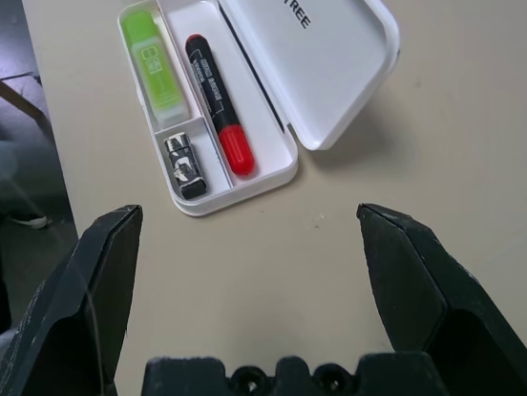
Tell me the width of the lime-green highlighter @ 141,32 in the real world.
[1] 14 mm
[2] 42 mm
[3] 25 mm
[3] 25 mm

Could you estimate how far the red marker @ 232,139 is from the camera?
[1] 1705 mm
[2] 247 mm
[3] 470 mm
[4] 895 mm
[2] 247 mm

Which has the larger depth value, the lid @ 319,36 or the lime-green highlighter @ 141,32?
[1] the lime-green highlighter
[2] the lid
[1] the lime-green highlighter

